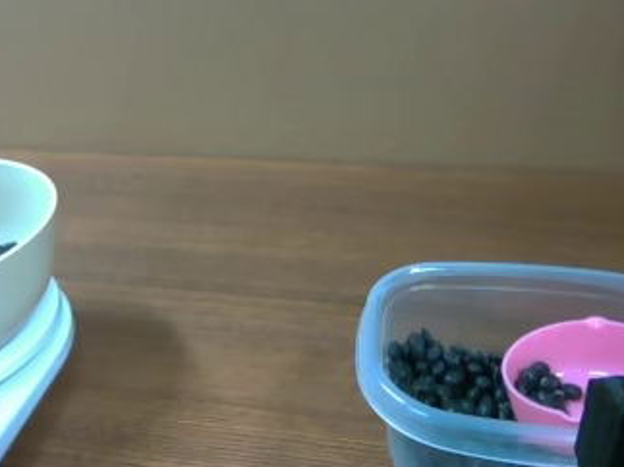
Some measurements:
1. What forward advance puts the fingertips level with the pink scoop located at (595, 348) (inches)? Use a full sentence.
Only counting the approach direction, the pink scoop located at (595, 348) is forward of the fingertip plane by 6.8 in.
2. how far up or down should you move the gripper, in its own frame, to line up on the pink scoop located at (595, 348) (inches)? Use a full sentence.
The up/down offset of the pink scoop located at (595, 348) from the tool axis, in the tool frame, is 5.3 in down.
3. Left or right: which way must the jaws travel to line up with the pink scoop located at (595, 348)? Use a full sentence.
Compared with the jaws, the pink scoop located at (595, 348) is off to the right.
